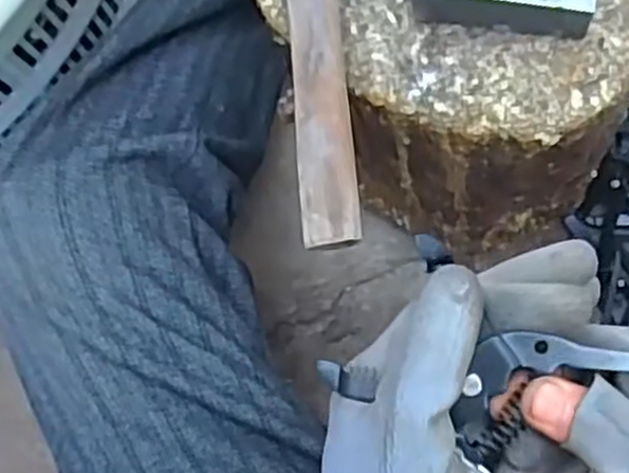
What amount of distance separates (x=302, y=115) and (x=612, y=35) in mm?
173

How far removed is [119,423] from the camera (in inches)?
17.07

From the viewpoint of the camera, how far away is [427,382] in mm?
233

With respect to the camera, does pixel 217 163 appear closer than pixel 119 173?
No

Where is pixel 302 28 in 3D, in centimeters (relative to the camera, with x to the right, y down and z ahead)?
(-0.3, -10.5, 43.2)

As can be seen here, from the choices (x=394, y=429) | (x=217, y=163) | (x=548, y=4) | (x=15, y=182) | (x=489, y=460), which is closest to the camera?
(x=394, y=429)

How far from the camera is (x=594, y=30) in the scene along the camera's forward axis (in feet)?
1.40

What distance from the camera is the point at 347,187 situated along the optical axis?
1.341 ft

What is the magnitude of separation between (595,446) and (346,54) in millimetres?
273

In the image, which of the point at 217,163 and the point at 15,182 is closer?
the point at 15,182

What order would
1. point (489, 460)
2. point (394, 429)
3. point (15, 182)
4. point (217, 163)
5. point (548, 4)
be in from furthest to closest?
1. point (217, 163)
2. point (15, 182)
3. point (548, 4)
4. point (489, 460)
5. point (394, 429)

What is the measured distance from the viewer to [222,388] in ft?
1.45

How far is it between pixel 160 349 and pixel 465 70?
0.715 ft

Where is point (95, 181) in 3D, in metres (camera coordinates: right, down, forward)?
(-0.114, -0.028, 0.477)

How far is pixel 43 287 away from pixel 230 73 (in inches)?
9.70

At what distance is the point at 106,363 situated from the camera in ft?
1.44

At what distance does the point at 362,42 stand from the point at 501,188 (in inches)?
6.54

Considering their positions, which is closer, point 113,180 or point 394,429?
point 394,429

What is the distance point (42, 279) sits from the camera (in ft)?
1.47

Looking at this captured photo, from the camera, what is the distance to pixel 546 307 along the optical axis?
24.3cm

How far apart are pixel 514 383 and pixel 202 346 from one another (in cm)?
23.3

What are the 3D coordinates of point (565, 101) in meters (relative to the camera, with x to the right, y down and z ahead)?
(0.135, -0.074, 0.424)

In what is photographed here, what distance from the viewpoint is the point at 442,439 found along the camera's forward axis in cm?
23.1
